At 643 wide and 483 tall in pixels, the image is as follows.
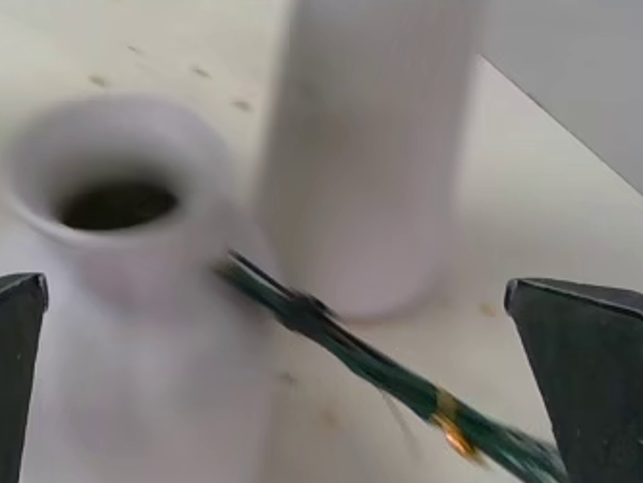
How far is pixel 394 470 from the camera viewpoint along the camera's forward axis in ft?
0.867

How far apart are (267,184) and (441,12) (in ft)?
0.301

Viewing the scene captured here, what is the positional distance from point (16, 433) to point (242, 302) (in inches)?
3.78

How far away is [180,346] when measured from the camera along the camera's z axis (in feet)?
0.545

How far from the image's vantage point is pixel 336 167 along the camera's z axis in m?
0.263

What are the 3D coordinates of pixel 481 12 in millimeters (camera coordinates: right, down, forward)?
(51, -73, 250)

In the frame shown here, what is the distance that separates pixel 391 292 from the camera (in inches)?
11.84

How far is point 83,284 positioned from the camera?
6.13 inches

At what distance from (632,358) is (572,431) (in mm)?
15

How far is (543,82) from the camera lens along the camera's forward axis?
0.444m

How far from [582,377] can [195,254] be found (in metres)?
0.091

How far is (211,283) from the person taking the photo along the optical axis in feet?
0.552

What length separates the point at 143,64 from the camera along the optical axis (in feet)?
1.347

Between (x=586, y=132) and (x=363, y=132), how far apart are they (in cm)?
20.7

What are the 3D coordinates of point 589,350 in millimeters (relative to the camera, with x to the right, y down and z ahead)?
(29, 12, 89)

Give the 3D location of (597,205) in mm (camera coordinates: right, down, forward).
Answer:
(129, -17, 379)

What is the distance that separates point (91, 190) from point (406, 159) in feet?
0.395

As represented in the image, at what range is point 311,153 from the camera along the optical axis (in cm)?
26.4
